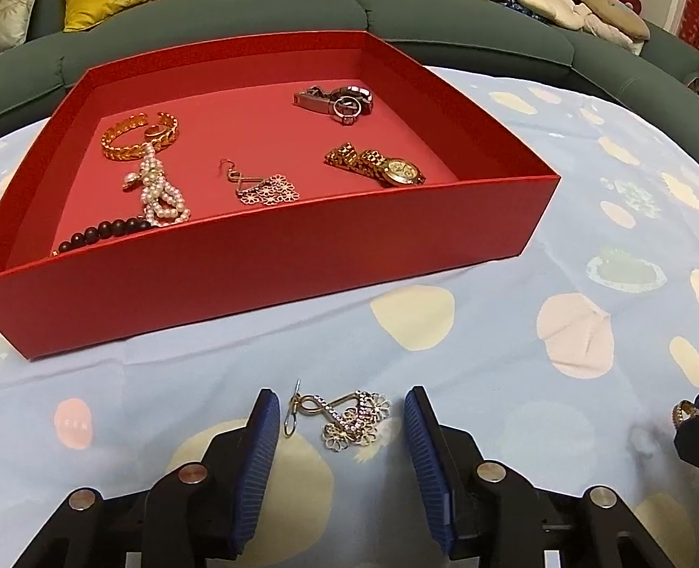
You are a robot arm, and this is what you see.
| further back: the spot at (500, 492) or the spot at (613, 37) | spot at (613, 37) |
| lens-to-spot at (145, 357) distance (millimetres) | 127 |
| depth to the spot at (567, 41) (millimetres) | 891 |
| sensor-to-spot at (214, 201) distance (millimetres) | 188 |
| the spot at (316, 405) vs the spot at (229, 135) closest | spot at (316, 405) |
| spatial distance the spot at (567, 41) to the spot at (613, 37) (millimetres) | 570 |
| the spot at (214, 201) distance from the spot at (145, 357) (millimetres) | 93 |
